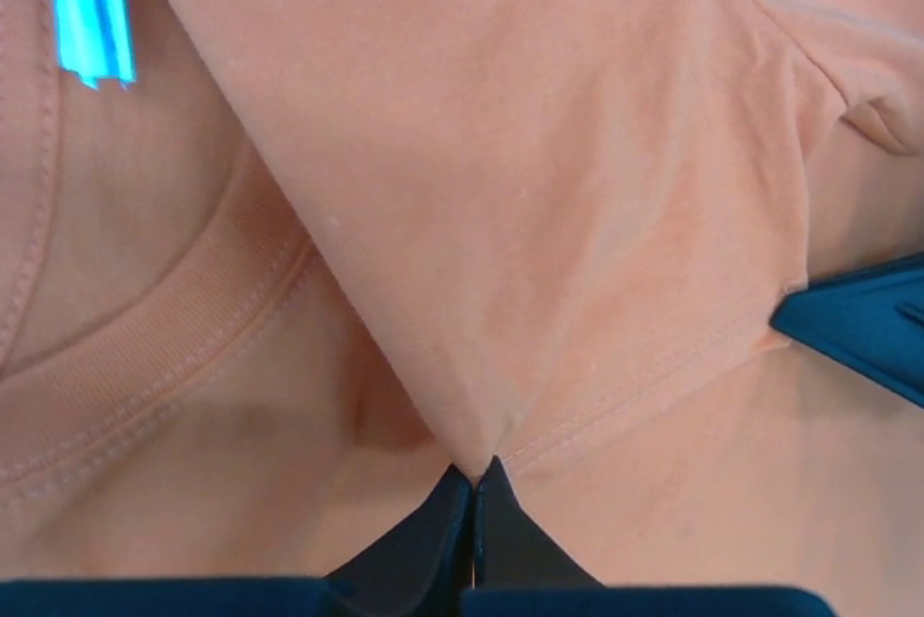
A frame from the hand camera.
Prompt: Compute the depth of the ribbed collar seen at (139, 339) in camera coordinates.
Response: About 14.0cm from the camera.

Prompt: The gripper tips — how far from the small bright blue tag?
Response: Around 11.4cm, I'd say.

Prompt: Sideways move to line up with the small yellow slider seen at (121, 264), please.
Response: I can't see the small yellow slider here.

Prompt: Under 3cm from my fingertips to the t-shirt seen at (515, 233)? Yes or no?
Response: no

